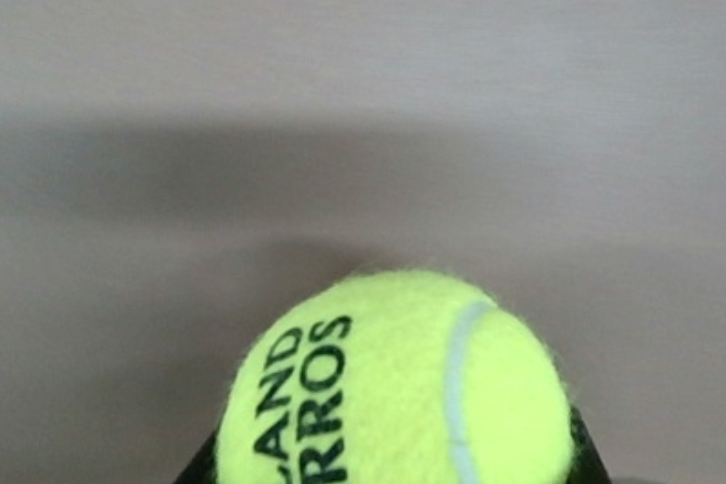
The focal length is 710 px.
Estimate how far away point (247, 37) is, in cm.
20.8
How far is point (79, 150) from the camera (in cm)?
20.7
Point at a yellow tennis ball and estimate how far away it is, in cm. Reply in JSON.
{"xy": [395, 448], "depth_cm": 10.8}
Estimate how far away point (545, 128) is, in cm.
21.7
